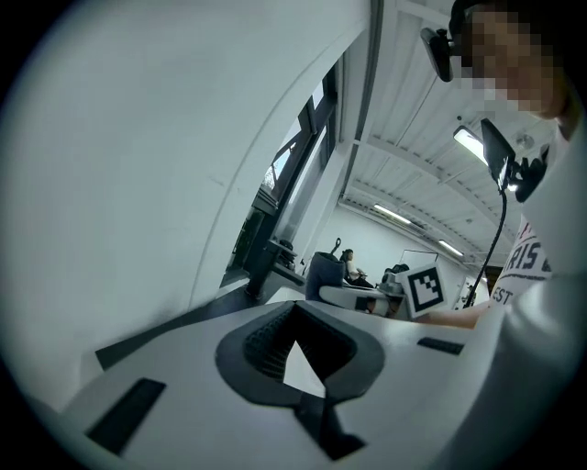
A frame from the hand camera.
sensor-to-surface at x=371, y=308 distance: 17.1 centimetres.
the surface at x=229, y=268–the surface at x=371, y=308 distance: 120.6 centimetres.
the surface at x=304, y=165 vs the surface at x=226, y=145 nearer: The surface at x=226, y=145.
